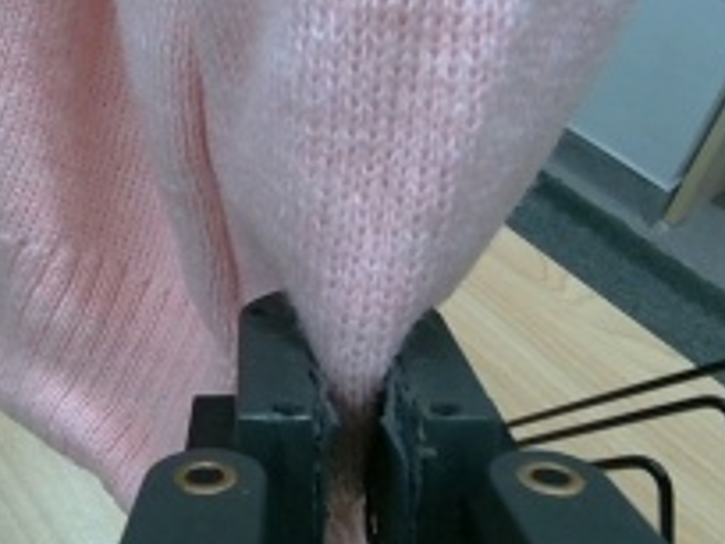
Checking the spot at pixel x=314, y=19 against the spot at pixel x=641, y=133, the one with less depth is the spot at pixel x=314, y=19.
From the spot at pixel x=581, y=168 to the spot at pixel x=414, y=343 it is 1.57 metres.
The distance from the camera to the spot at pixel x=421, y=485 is 0.08 metres.
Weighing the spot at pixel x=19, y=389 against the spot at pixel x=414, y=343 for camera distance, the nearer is the spot at pixel x=414, y=343.
